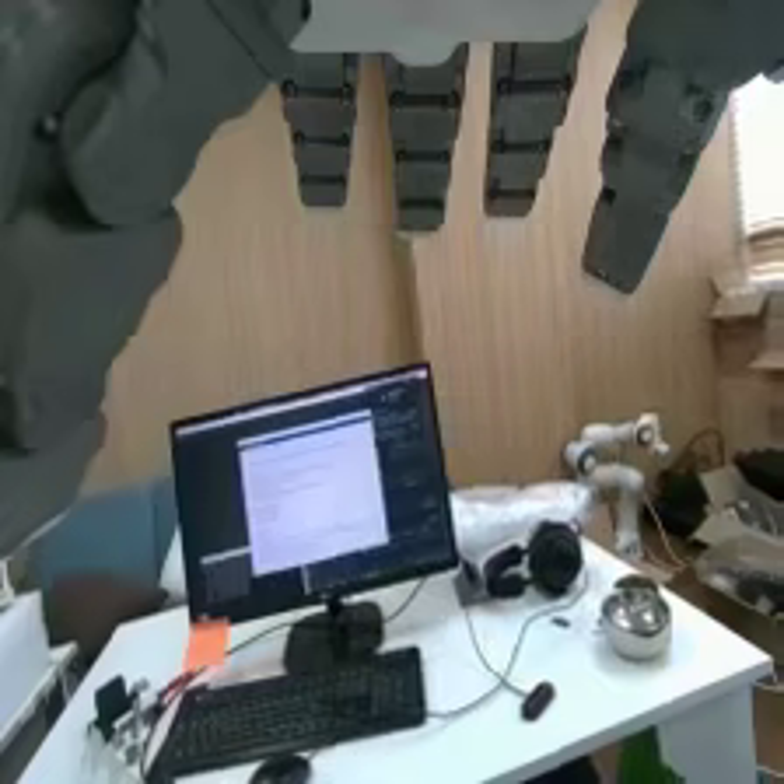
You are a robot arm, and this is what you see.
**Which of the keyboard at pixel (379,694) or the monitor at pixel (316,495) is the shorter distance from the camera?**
The keyboard sits closer.

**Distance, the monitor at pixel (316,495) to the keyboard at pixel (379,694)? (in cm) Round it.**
Just about 31 centimetres.

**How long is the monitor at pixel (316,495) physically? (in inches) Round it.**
It comes to about 21 inches.

